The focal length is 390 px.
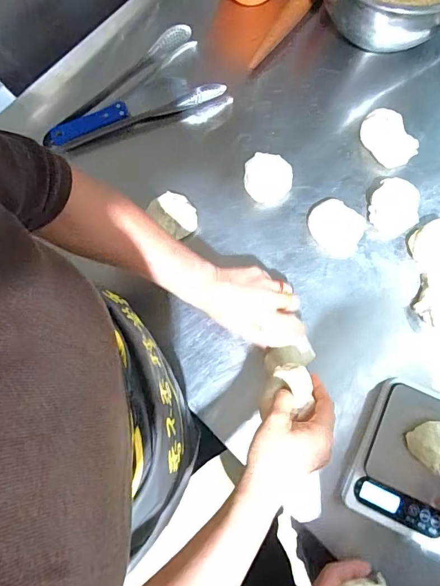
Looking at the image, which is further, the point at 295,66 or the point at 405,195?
the point at 295,66

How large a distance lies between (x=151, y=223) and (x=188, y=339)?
0.627 ft

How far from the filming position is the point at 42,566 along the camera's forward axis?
0.622 feet

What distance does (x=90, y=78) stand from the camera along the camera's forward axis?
0.81 metres

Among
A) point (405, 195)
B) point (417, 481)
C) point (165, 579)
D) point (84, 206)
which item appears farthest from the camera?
point (405, 195)

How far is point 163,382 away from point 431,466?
32.3cm

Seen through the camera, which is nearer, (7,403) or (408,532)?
(7,403)

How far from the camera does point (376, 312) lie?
0.54 metres

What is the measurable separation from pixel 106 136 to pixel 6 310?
0.49m

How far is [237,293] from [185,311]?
0.11 metres

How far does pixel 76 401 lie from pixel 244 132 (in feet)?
1.62

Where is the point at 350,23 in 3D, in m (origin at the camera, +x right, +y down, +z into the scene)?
(0.190, -0.394, 0.527)

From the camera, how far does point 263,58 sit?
1.976ft

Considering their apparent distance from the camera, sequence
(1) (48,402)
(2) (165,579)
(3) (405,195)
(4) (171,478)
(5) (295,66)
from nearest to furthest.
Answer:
1. (1) (48,402)
2. (2) (165,579)
3. (4) (171,478)
4. (3) (405,195)
5. (5) (295,66)

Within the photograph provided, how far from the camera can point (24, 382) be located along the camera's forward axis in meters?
0.20

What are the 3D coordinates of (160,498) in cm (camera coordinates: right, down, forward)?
(-5.6, 20.2, 41.6)

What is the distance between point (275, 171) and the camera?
55.9 centimetres

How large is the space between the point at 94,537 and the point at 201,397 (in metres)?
0.34

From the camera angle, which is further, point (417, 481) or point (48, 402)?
point (417, 481)

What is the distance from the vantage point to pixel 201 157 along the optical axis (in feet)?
2.00

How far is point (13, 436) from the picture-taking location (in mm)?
193

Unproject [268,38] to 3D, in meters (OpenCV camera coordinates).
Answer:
(0.078, -0.408, 0.592)

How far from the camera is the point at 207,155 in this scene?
605mm
